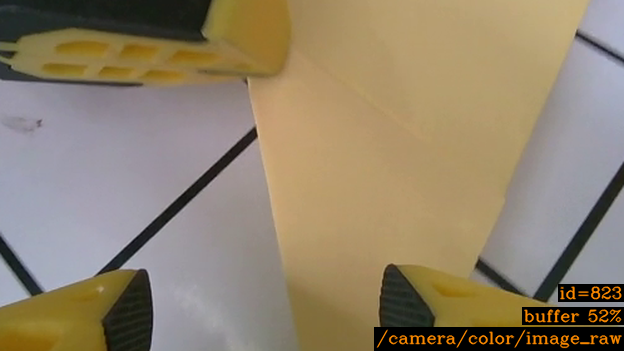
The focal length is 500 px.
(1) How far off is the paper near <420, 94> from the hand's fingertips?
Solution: 83 millimetres
